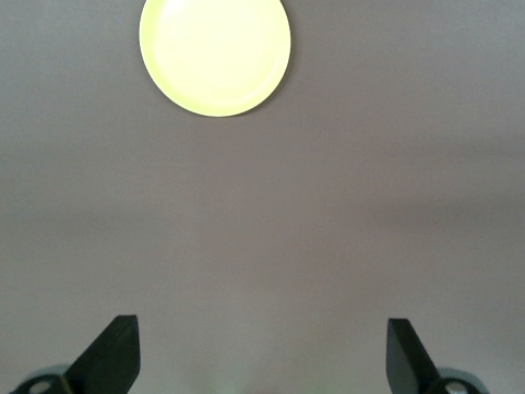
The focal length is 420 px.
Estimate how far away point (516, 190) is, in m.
0.594
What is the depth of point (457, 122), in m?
0.565
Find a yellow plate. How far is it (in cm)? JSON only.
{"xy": [214, 36], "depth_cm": 52.7}
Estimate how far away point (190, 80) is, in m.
0.542
